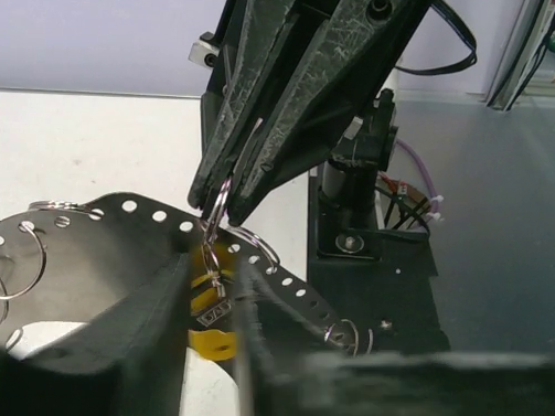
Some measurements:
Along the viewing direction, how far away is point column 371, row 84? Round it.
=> 7 inches
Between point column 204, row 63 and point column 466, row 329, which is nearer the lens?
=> point column 204, row 63
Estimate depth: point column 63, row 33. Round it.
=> 31 inches
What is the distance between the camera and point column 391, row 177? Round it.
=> 26 inches
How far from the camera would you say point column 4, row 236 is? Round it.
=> 6 inches
